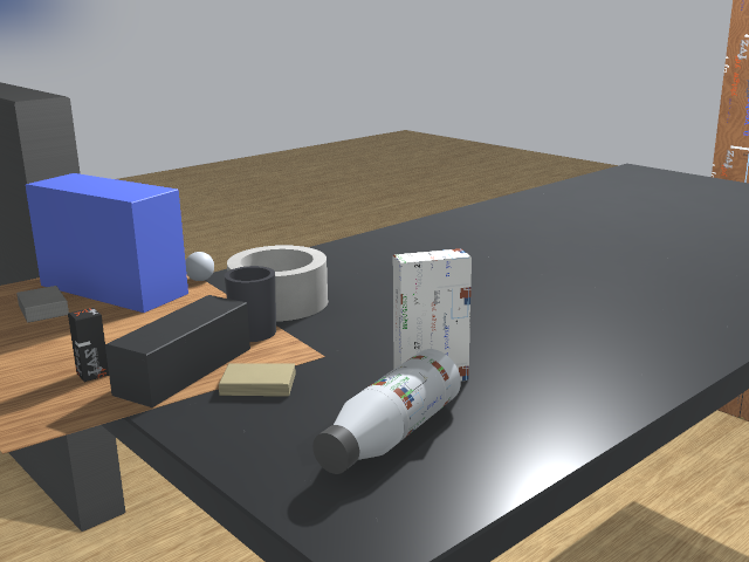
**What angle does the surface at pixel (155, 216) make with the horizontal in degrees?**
90 degrees.

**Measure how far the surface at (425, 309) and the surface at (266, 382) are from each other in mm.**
144 mm.

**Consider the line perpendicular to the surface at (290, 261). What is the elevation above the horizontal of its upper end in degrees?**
0 degrees.

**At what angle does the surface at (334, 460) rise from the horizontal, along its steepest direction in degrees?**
90 degrees.

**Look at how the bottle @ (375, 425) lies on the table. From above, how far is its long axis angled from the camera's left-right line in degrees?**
56 degrees.

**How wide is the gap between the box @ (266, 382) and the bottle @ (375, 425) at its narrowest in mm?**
82 mm.

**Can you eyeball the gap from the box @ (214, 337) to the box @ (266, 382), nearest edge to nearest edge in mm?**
16 mm.

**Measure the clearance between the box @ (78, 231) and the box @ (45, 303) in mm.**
17 mm.

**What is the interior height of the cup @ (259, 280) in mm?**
57 mm.

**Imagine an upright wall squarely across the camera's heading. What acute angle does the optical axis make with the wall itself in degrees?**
70 degrees.

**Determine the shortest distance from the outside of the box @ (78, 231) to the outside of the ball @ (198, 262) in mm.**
24 mm.

